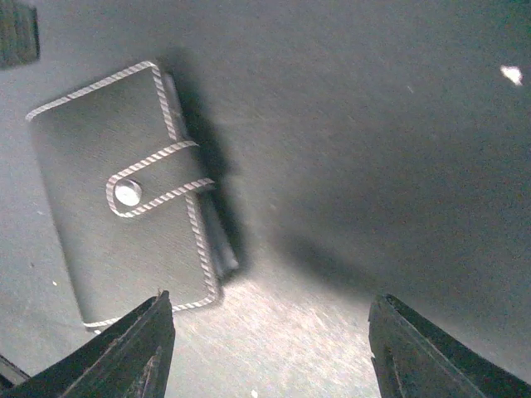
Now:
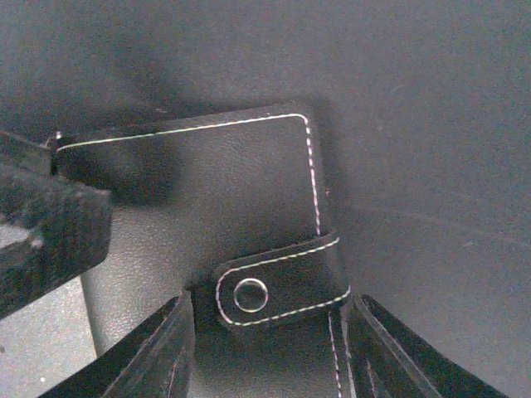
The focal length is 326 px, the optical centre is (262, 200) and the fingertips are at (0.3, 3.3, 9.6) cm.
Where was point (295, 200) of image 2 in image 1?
[153, 121]
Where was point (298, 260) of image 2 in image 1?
[158, 163]
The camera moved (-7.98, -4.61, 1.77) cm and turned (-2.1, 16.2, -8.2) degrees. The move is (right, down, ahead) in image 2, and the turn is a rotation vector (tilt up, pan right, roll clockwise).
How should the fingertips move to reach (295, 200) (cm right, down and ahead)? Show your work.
Same point in image 1: (153, 121)
Lens distortion: small
Corrected for the turn = (153, 121) rotated by (2.1, -16.2, 8.2) degrees = (51, 71)
Disparity in x = 51 - 295 = -244 px
Pixels from centre = 51 - 262 = -211 px
Depth = (focal length * move right - pixels from centre * move ahead) / disparity = (326 * (-7.98) - (-211) * 1.77) / (-244) = (-2601.48 - (-373.47)) / (-244) = -2228.01 / (-244) = 9.1 cm
Right of the camera = (x - centre x) * depth / focal length = (295 - 262) * 9.1 / 326 = 0.9 cm
Down from the camera = (y - centre y) * depth / focal length = (200 - 200) * 9.1 / 326 = 0.0 cm
Offset = (right, down, depth) - fingertips = (0.9, 0.0, 9.1) - (0.3, 3.3, 9.6) = (0.6, -3.3, -0.5) cm
Is that point where the fingertips would close? no
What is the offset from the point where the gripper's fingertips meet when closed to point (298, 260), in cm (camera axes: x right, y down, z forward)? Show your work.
Same point in image 1: (158, 163)
Lens distortion: small
Corrected for the turn = (158, 163) rotated by (2.1, -16.2, 8.2) degrees = (51, 121)
Disparity in x = 51 - 298 = -247 px
Pixels from centre = 51 - 262 = -211 px
Depth = (focal length * move right - pixels from centre * move ahead) / disparity = (326 * (-7.98) - (-211) * 1.77) / (-247) = (-2601.48 - (-373.47)) / (-247) = -2228.01 / (-247) = 9.0 cm
Right of the camera = (x - centre x) * depth / focal length = (298 - 262) * 9.0 / 326 = 1.0 cm
Down from the camera = (y - centre y) * depth / focal length = (260 - 200) * 9.0 / 326 = 1.7 cm
Offset = (right, down, depth) - fingertips = (1.0, 1.7, 9.0) - (0.3, 3.3, 9.6) = (0.7, -1.6, -0.6) cm
Is that point where the fingertips would close? maybe
